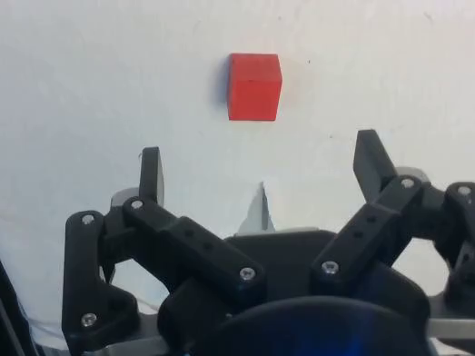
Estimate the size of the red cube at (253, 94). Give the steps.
Physical size ≈ 6.7 cm
Endpoints: (253, 120), (255, 53)
Size in pixels = √((255 - 253)² + (120 - 53)²) = 67 px
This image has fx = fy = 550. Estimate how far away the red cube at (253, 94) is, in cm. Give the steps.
Distance = focal length × physical size / size in pixels = 550 × 6.7 / 67 = 55.0 cm
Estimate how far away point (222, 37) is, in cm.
56.0
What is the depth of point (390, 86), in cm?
60.2
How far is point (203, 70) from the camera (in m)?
0.587
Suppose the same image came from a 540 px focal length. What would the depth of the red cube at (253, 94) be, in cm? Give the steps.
Distance = focal length × physical size / size in pixels = 540 × 6.7 / 67 = 54.0 cm
